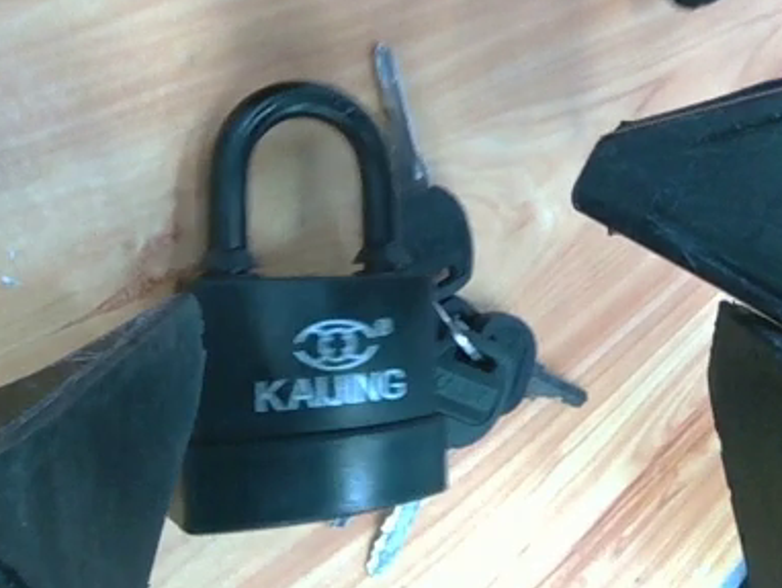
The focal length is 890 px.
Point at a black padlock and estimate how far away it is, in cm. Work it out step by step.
Pixel: (318, 445)
Endpoints: (311, 82), (311, 521)
Size in pixels = 521 − 82 = 439 px
True size ≈ 8.9 cm
Distance = focal length × true size / size in pixels = 890 × 8.9 / 439 = 18.0 cm
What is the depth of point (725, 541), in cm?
33.4
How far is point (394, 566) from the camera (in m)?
0.221
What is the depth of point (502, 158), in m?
0.246
